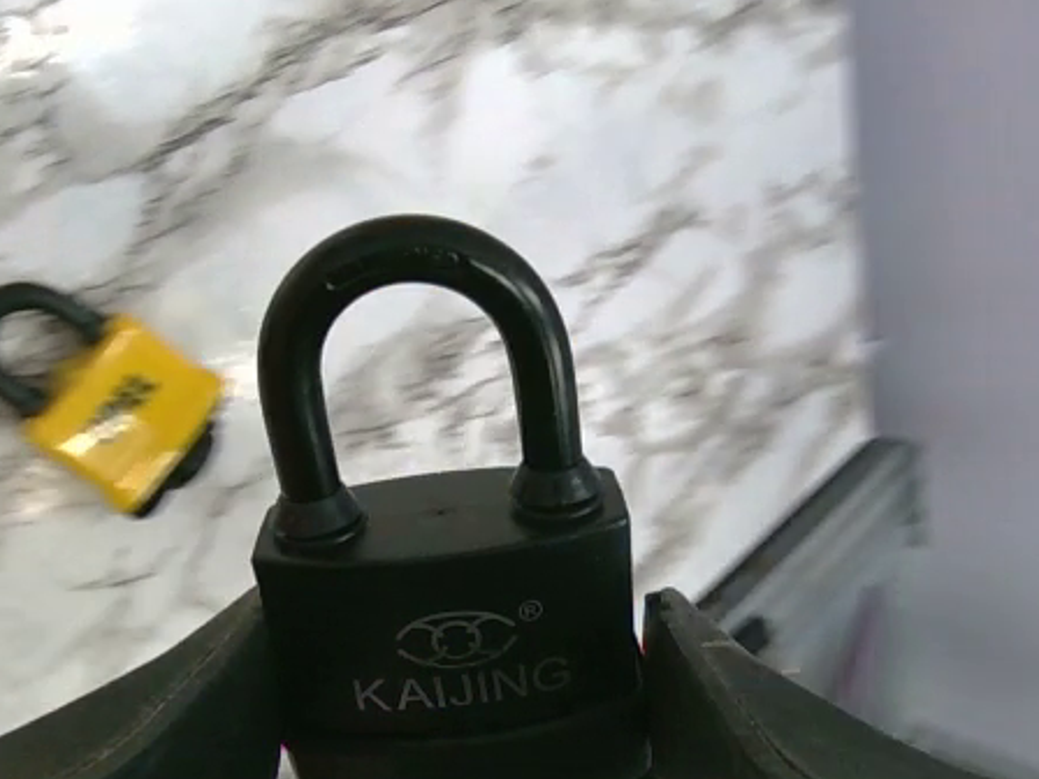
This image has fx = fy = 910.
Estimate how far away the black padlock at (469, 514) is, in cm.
12.7
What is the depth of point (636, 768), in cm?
14.1
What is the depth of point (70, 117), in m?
0.248
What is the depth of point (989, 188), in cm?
53.5
